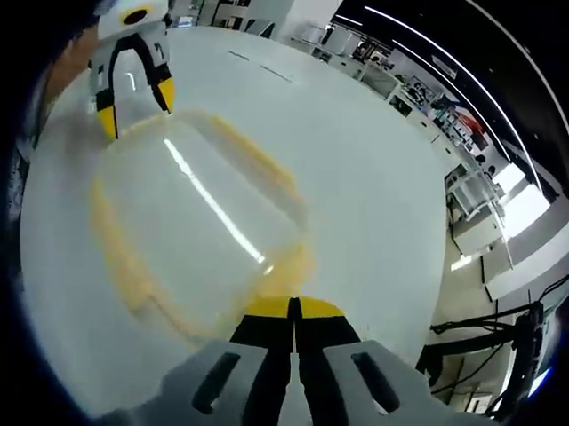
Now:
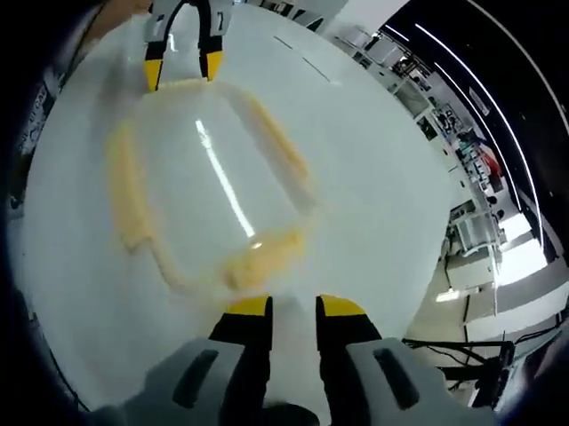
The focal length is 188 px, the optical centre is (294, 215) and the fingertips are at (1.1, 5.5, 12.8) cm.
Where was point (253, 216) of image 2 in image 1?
[257, 239]
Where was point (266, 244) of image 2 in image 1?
[276, 266]
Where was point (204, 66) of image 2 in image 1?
[161, 99]
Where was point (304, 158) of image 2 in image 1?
[285, 167]
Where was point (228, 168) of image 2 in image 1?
[215, 195]
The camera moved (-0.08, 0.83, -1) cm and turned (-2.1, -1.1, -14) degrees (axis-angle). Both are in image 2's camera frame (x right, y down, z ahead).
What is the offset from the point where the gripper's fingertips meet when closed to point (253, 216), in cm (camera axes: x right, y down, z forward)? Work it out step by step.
Same point in image 1: (257, 239)
Lens distortion: too large to triangulate
Depth ≈ 14.1 cm
Right of the camera = (x − centre x) × depth ÷ focal length = (253 − 294) × 14.1 ÷ 188 = -3.1 cm
Down from the camera = (y − centre y) × depth ÷ focal length = (216 − 215) × 14.1 ÷ 188 = 0.1 cm
From the fingertips = (right, down, depth) − fingertips = (-3.1, 0.1, 14.1) − (1.1, 5.5, 12.8) = (-4.2, -5.4, 1.3) cm
Would the fingertips close on that exact spot? no
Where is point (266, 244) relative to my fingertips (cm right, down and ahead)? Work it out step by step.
Same point in image 1: (276, 266)
Lens distortion: too large to triangulate
Depth ≈ 13.7 cm
Right of the camera = (x − centre x) × depth ÷ focal length = (266 − 294) × 13.7 ÷ 188 = -2.0 cm
Down from the camera = (y − centre y) × depth ÷ focal length = (244 − 215) × 13.7 ÷ 188 = 2.1 cm
From the fingertips = (right, down, depth) − fingertips = (-2.0, 2.1, 13.7) − (1.1, 5.5, 12.8) = (-3.1, -3.4, 0.9) cm
Would the fingertips close on that exact spot? no
